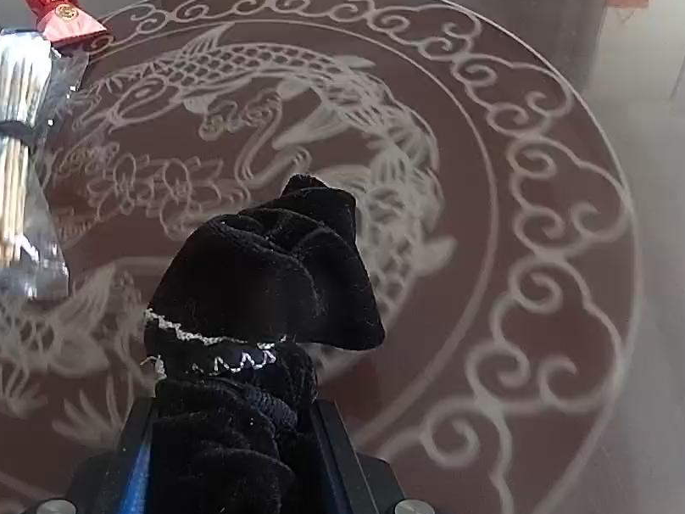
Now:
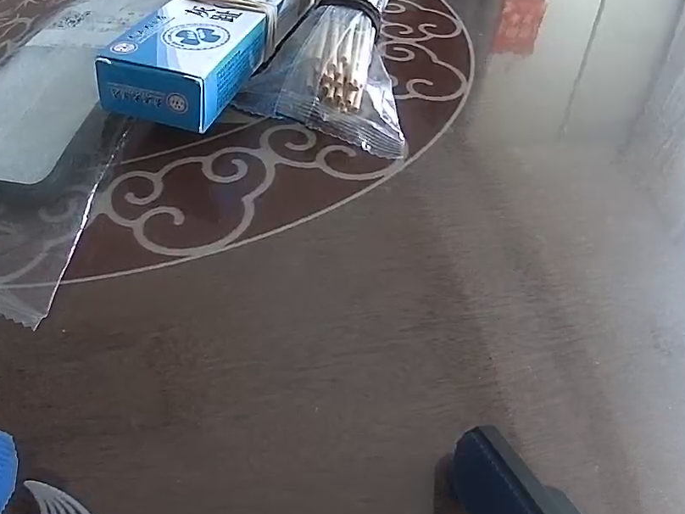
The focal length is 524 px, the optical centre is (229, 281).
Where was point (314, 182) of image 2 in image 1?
out of view
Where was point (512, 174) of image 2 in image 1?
out of view
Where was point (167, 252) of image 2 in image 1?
out of view
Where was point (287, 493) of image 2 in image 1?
out of view
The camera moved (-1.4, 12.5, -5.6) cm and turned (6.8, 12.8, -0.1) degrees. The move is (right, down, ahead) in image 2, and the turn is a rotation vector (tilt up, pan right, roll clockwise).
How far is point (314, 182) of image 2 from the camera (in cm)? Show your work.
Match in image 1: out of view, so can't triangulate
Depth: about 16.8 cm
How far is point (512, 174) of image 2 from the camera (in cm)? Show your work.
Match in image 1: out of view, so can't triangulate
Depth: about 16.5 cm
